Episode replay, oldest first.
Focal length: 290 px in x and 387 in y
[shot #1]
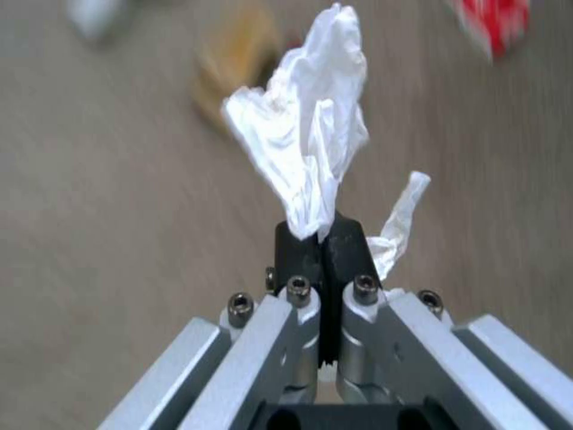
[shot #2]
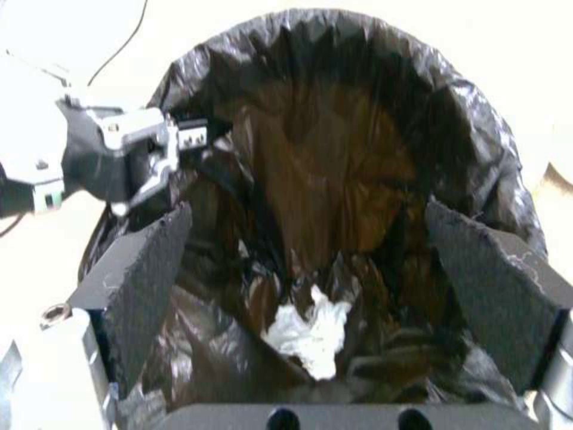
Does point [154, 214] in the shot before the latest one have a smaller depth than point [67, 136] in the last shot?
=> no
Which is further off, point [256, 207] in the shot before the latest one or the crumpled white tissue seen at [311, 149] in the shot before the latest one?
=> point [256, 207] in the shot before the latest one
